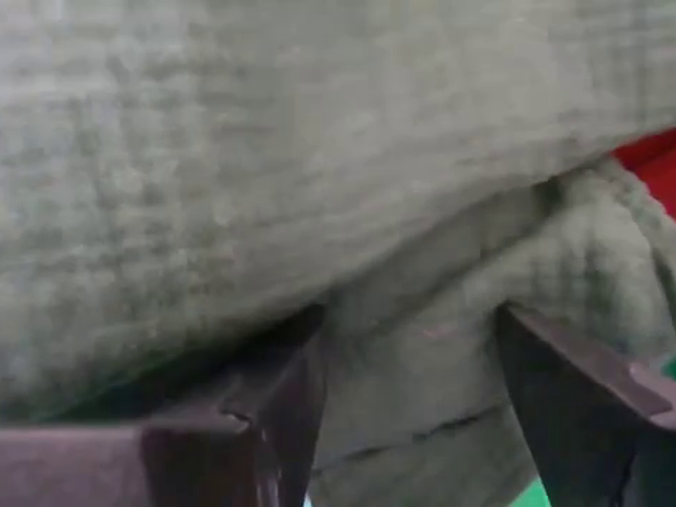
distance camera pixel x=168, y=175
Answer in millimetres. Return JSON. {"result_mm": 65}
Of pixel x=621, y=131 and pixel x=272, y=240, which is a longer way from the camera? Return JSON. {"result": "pixel x=621, y=131"}
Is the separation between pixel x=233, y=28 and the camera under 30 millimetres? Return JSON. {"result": false}
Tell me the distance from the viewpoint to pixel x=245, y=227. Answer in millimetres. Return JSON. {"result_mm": 71}
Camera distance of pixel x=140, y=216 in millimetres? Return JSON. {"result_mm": 64}
